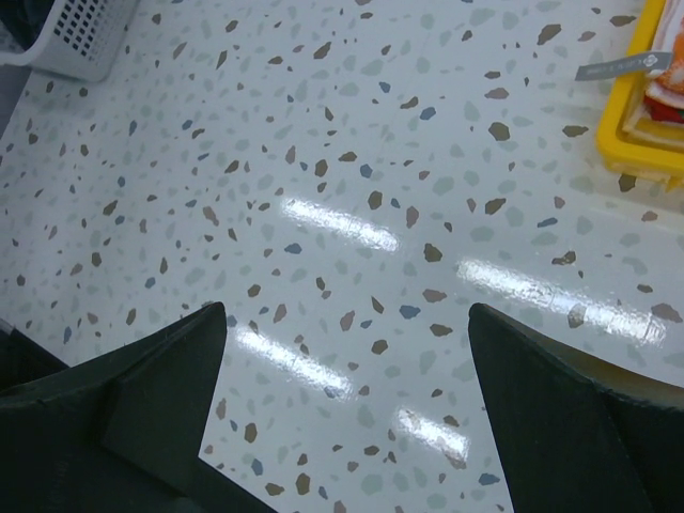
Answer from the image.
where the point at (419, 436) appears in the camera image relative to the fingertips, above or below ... below
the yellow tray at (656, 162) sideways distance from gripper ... 20.9 centimetres right
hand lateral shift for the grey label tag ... 20.1 centimetres right
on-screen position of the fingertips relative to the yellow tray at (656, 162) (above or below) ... below
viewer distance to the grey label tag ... 27.8 centimetres
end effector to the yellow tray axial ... 15.1 centimetres
